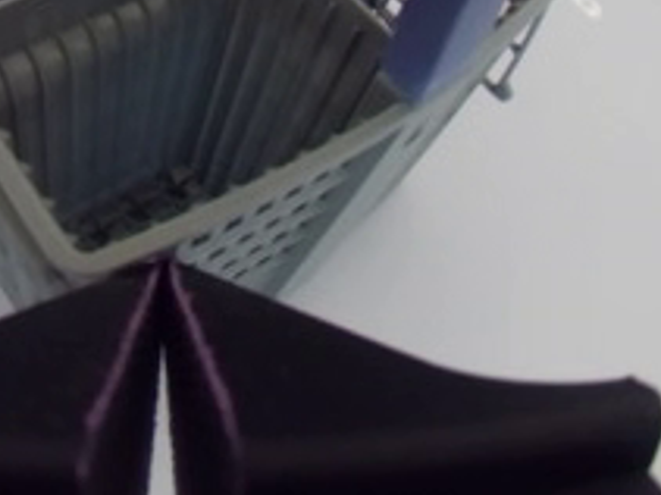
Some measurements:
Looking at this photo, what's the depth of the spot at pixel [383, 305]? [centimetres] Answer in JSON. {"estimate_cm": 24.2}
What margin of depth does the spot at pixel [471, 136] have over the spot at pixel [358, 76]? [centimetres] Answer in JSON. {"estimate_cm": 12.4}
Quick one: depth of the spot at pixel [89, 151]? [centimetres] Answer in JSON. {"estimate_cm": 17.6}
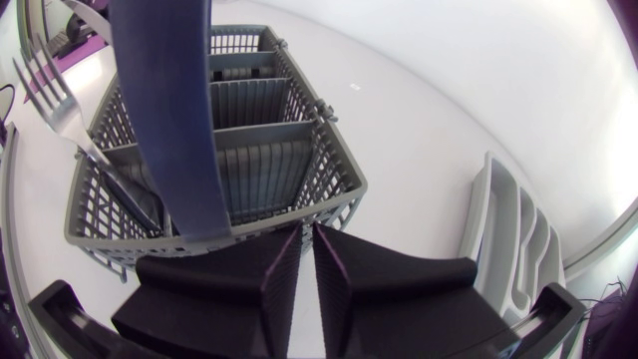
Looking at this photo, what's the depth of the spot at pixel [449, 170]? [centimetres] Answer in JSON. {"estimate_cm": 32.3}
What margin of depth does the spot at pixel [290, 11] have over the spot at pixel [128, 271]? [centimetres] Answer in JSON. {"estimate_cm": 52.9}
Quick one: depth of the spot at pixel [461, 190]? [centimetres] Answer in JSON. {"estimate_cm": 30.0}
